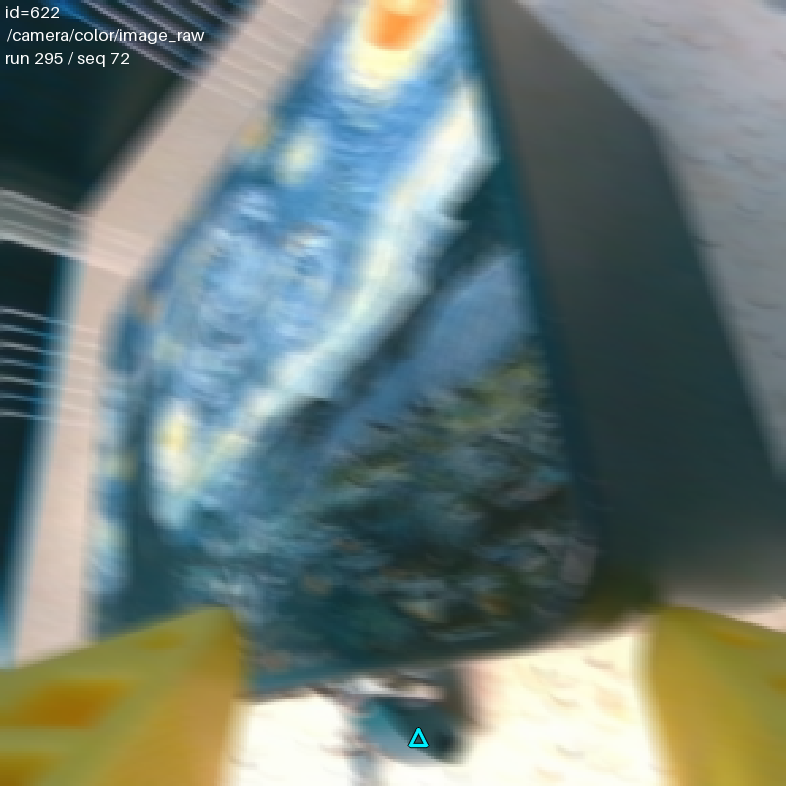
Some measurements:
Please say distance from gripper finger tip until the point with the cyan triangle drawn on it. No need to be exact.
0.08 metres
